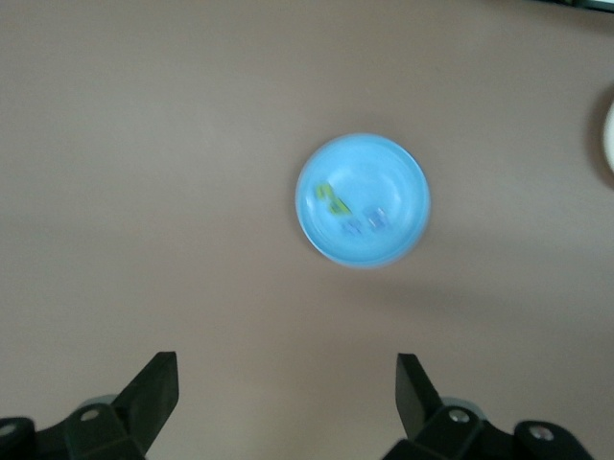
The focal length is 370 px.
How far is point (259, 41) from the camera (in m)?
0.56
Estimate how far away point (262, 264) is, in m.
0.60
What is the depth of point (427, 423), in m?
0.11
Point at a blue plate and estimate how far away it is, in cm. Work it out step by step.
Location: (363, 201)
Opposite edges: (315, 153), (410, 248)
Apparent size = √((410 - 315)² + (248 - 153)²) = 134 px
Physical size ≈ 20.9 cm
Distance = focal length · physical size / apparent size = 370 · 20.9 / 134 = 57.7 cm
